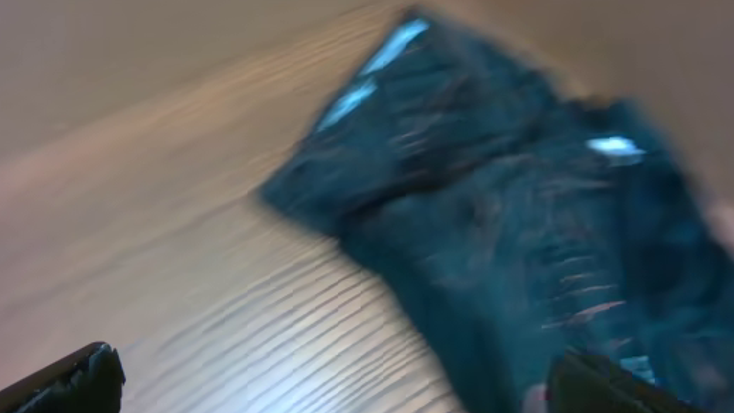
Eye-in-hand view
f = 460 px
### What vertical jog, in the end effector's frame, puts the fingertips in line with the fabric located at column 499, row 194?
down by 2.9 in

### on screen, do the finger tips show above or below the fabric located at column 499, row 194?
below

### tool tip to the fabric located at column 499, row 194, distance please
11.8 in

